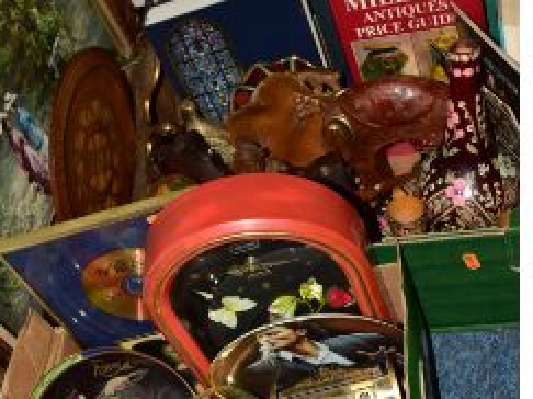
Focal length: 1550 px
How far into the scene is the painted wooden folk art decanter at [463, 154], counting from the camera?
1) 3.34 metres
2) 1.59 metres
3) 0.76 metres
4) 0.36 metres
2) 1.59 metres

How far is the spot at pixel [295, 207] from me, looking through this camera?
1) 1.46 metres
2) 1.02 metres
1) 1.46 metres

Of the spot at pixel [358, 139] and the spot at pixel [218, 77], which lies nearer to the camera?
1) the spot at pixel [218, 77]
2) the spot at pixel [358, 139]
2) the spot at pixel [358, 139]

